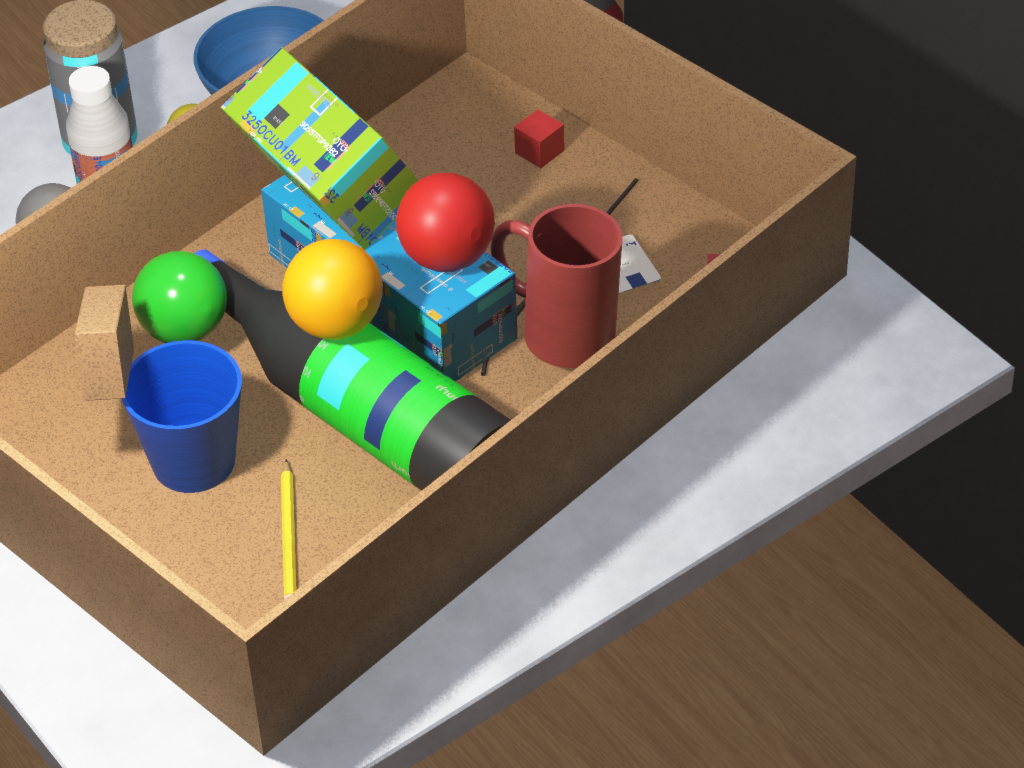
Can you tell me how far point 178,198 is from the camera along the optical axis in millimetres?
2122

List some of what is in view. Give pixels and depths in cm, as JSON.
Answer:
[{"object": "cup", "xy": [181, 399], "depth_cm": 200.2}, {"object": "block", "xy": [539, 138], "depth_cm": 219.0}]

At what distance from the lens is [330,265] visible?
6.339 feet

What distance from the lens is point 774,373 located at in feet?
6.734

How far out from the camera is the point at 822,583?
8.934ft

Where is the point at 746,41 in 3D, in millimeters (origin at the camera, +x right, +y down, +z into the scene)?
(214, -312, 2565)

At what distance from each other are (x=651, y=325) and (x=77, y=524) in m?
0.412

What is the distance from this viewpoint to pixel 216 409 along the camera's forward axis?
2.002 m

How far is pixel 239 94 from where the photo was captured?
204.4 cm

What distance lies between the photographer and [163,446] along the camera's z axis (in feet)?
6.360

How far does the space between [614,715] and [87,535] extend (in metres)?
0.895

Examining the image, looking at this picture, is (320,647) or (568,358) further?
(568,358)

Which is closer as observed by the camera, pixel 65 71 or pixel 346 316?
pixel 346 316

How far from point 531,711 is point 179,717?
814 millimetres

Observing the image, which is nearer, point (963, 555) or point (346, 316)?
point (346, 316)

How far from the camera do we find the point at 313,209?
2076 millimetres

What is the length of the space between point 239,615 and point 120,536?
136mm

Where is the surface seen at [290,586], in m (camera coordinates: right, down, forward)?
(-0.151, 0.138, 1.914)
